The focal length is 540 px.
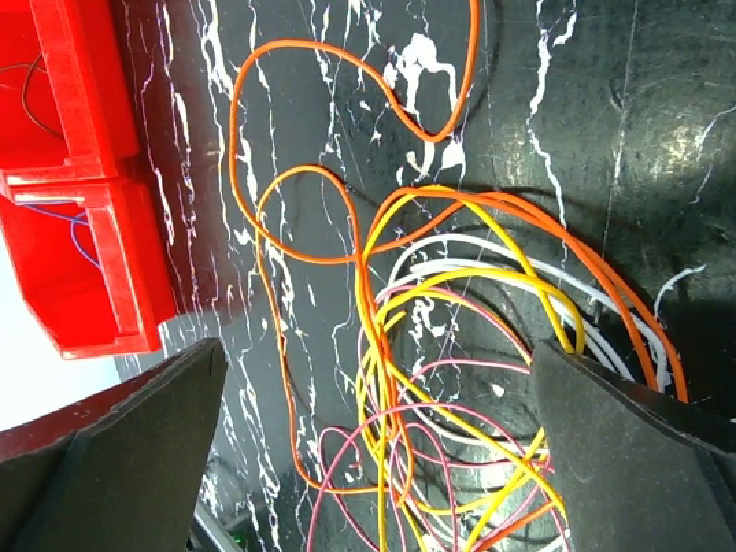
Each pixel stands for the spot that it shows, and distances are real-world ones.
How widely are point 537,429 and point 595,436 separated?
0.194 ft

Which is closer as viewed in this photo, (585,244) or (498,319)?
(585,244)

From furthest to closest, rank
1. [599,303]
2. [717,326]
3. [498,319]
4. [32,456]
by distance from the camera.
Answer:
[498,319], [599,303], [717,326], [32,456]

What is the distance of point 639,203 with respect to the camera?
11.8cm

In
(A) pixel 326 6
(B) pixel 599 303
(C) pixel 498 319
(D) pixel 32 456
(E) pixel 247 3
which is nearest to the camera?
(D) pixel 32 456

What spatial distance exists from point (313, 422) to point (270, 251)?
9.2cm

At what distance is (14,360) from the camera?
649mm

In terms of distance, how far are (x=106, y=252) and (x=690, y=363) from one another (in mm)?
336

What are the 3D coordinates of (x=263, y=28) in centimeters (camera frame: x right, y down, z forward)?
(-4.1, -9.7, 21.2)

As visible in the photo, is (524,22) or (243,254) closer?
(524,22)

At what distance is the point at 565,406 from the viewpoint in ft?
0.39

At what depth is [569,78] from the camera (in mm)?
122

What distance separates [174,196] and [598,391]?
297 mm

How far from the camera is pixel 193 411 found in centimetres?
12.6

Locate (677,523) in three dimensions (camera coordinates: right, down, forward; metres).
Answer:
(0.044, 0.035, 0.073)

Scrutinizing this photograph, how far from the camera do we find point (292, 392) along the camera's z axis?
11.28 inches

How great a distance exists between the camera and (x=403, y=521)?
0.24m

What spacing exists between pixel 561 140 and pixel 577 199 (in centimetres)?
1.5

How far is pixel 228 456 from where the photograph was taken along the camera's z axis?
41.1cm

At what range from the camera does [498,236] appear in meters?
0.15

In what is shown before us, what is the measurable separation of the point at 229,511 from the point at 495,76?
1.415ft

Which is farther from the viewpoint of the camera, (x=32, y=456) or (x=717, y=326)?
(x=717, y=326)

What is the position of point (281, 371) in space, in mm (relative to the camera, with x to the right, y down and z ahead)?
(-46, 52, 290)
